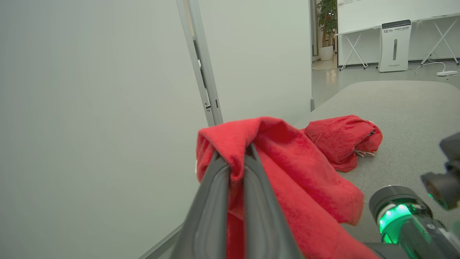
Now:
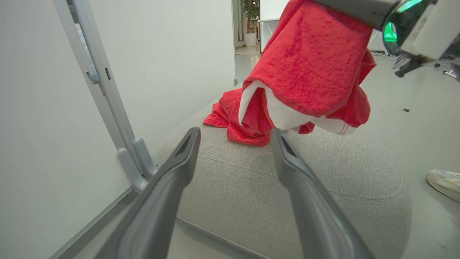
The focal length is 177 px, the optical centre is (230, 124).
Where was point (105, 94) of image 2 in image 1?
[213, 118]
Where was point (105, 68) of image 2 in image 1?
[215, 99]
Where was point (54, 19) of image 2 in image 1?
[190, 70]
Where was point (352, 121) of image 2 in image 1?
moved
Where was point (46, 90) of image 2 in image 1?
[183, 117]
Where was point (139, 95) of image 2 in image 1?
[234, 118]
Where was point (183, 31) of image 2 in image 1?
[268, 63]
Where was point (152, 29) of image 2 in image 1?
[246, 66]
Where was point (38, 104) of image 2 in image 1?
[178, 126]
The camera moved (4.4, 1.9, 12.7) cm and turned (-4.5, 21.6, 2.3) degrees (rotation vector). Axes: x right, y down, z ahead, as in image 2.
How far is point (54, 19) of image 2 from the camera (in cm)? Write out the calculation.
Match in image 1: (190, 70)
Lens distortion: too large to triangulate
Depth by eye ≈ 38.3 cm
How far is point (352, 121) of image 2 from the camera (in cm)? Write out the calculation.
Match in image 1: it moved, so can't triangulate
Depth by eye ≈ 19.9 cm
